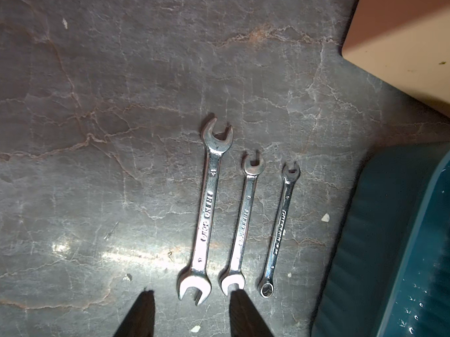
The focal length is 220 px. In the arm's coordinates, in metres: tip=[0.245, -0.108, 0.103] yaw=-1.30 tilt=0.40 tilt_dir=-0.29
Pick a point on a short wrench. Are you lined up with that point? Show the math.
Short wrench: at (233, 276)
Going straight down, the gripper lands at: (168, 223)
Error right in the image ~ 0.057 m
Error up in the image ~ -0.049 m
Image right, in the arm's axes = (cos(yaw), sin(yaw)) = (cos(-1.30), sin(-1.30)) = (0.267, -0.964)
Image up, in the arm's axes = (-sin(yaw), cos(yaw)) = (0.964, 0.267)
Move = error right * image right + error up * image up = 0.057 * (0.267, -0.964) + (-0.049) * (0.964, 0.267) = (-0.032, -0.068) m
Target = tip + move = (0.245, -0.108) + (-0.032, -0.068) = (0.213, -0.176) m
Length of the move = sqrt((-0.032)**2 + (-0.068)**2) = 0.075 m
Lined up (within 0.02 m)? 0.075 >= 0.02, so no
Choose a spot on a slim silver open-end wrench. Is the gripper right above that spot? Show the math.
Slim silver open-end wrench: at (193, 277)
Going straight down, the gripper lands at: (168, 223)
Error right in the image ~ 0.021 m
Error up in the image ~ -0.047 m
Image right, in the arm's axes = (cos(yaw), sin(yaw)) = (cos(-1.30), sin(-1.30)) = (0.267, -0.964)
Image up, in the arm's axes = (-sin(yaw), cos(yaw)) = (0.964, 0.267)
Move = error right * image right + error up * image up = 0.021 * (0.267, -0.964) + (-0.047) * (0.964, 0.267) = (-0.040, -0.033) m
Target = tip + move = (0.245, -0.108) + (-0.040, -0.033) = (0.205, -0.141) m
Length of the move = sqrt((-0.040)**2 + (-0.033)**2) = 0.052 m
Lined up (within 0.02 m)? 0.052 >= 0.02, so no
